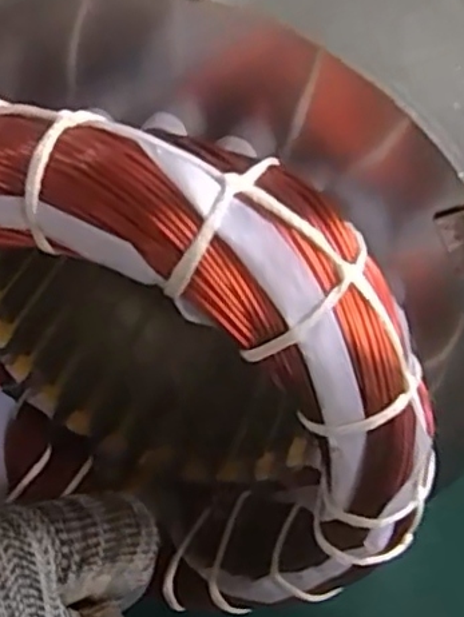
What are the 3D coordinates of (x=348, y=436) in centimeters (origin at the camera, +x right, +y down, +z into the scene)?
(2.0, 2.2, 13.1)

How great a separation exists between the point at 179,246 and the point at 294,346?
2.4 centimetres

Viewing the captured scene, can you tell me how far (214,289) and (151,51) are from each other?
2.43 inches

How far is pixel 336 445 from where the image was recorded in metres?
0.133

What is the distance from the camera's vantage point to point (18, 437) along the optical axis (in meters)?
0.208

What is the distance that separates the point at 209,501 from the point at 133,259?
100 millimetres

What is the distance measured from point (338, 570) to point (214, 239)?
0.079 m

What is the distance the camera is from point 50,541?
0.151 metres

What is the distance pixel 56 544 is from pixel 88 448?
0.203 feet

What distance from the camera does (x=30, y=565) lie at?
0.147 meters

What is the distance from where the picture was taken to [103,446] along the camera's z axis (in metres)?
0.215

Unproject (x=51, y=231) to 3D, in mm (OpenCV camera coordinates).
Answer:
(-29, -12, 123)

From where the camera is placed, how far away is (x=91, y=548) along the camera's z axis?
0.157 m

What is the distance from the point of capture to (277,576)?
16.6 cm

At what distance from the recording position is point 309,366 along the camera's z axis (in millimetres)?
124

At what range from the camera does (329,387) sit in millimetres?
125

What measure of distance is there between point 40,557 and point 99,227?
0.072m

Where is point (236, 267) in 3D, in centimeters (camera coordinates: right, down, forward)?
(0.0, -0.6, 11.8)
